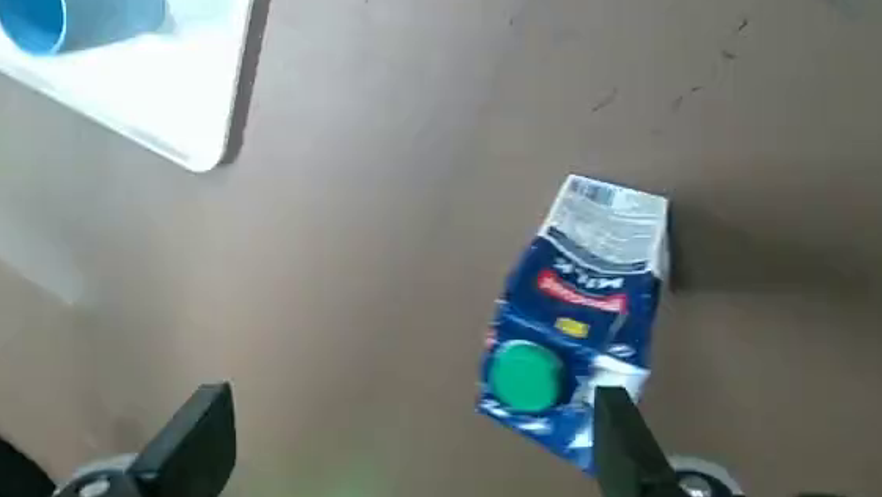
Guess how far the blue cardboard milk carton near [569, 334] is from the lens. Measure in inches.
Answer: 10.7
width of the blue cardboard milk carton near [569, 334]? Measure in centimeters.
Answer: 7.1
